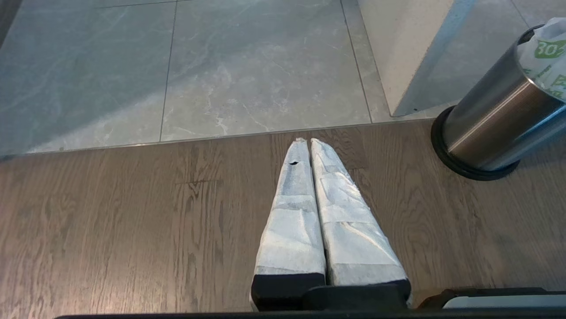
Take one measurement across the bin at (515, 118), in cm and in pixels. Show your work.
Real size ≈ 18.1 cm
Edge pixels: (479, 80), (541, 145)
Size in pixels = √((541 − 479)² + (145 − 80)²) = 90 px
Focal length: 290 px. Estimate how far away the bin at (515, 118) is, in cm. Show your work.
Distance from the camera = focal length × real size ÷ size in pixels = 290 × 18.1 ÷ 90 = 58.3 cm
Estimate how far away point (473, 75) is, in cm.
88.6
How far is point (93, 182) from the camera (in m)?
0.77
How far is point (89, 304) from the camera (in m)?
0.65
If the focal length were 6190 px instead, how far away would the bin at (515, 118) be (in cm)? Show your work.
Distance from the camera = focal length × real size ÷ size in pixels = 6190 × 18.1 ÷ 90 = 1244.9 cm
